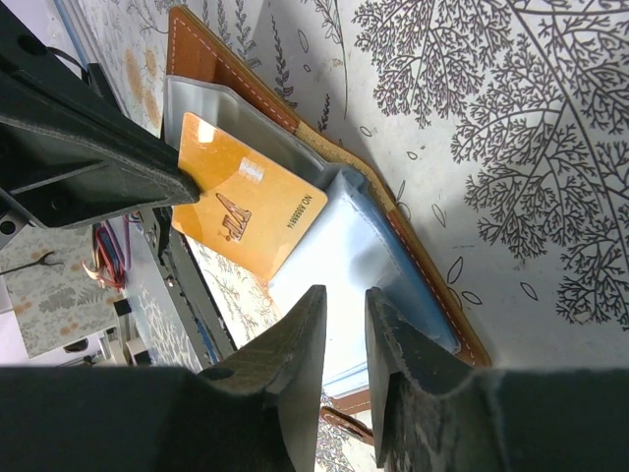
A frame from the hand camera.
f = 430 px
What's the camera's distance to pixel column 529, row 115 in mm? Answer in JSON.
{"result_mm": 92}
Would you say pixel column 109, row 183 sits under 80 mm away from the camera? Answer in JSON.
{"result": false}
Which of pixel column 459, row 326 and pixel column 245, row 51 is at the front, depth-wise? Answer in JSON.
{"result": "pixel column 459, row 326"}
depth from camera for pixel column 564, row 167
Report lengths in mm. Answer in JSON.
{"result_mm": 89}
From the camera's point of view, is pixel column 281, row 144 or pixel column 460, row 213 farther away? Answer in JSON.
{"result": "pixel column 281, row 144"}
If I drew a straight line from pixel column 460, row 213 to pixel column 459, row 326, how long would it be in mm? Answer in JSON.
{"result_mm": 35}
